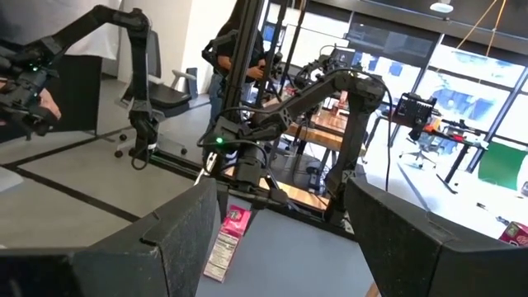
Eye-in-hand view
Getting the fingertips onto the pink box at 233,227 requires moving 5.9 cm left, 23.3 cm down and 28.2 cm forward.
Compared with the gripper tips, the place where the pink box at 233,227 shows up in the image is lower.
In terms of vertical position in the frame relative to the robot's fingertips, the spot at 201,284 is further down.
